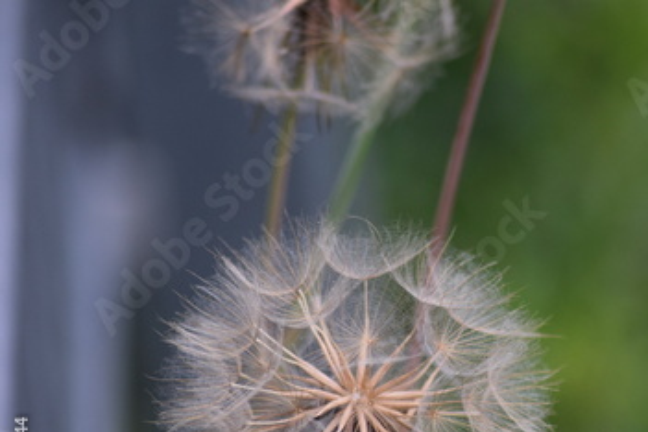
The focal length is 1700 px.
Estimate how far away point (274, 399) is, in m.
0.216
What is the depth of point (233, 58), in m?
0.241
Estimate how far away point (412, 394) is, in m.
0.215
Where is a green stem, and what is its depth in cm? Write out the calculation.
Pixel: (281, 172)
Edge pixels: (272, 235), (292, 106)
Size in pixels = sqrt((292 - 272)**2 + (235 - 106)**2) = 131 px
True size ~ 1.7 cm
Depth = focal length * true size / size in pixels = 1700 * 1.7 / 131 = 22.1 cm
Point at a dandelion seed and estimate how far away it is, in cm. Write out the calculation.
Pixel: (353, 401)
Edge pixels: (172, 375), (545, 427)
Size in pixels = sqrt((545 - 172)**2 + (427 - 375)**2) = 377 px
True size ~ 4.8 cm
Depth = focal length * true size / size in pixels = 1700 * 4.8 / 377 = 21.6 cm
